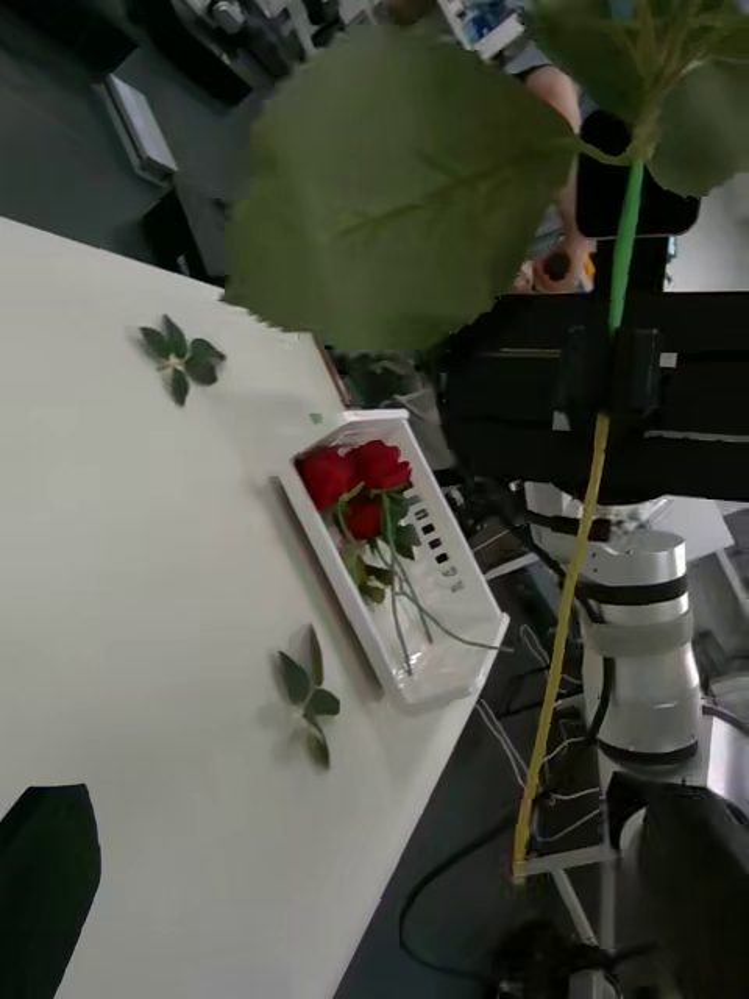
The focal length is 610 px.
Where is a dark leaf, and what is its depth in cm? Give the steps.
Position in the image: (297, 684)
Opposite edges: (287, 655), (303, 703)
Size in the image = √((303 - 287)² + (703 - 655)²) = 51 px
Physical size ≈ 5.0 cm
Depth = focal length · physical size / size in the image = 610 · 5.0 / 51 = 59.8 cm
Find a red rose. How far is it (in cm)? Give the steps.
Position in the image: (326, 476)
Opposite edges: (318, 452), (341, 497)
Size in the image = √((341 - 318)² + (497 - 452)²) = 51 px
Physical size ≈ 6.2 cm
Depth = focal length · physical size / size in the image = 610 · 6.2 / 51 = 74.2 cm
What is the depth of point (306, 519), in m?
0.726
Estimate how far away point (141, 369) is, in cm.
62.8
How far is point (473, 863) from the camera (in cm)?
226.0
